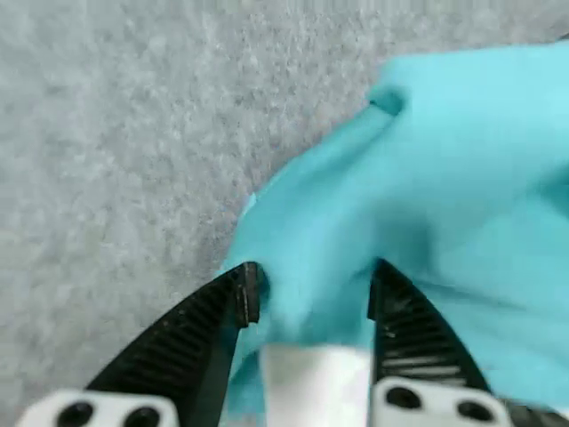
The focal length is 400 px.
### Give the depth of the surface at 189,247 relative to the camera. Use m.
0.185 meters.

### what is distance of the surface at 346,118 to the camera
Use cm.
17.9 centimeters.

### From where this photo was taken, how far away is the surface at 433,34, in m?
0.175 meters.

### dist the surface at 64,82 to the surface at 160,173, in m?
0.055 meters.

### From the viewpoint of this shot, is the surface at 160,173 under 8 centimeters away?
No.

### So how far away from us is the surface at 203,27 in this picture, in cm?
17.2 centimeters.

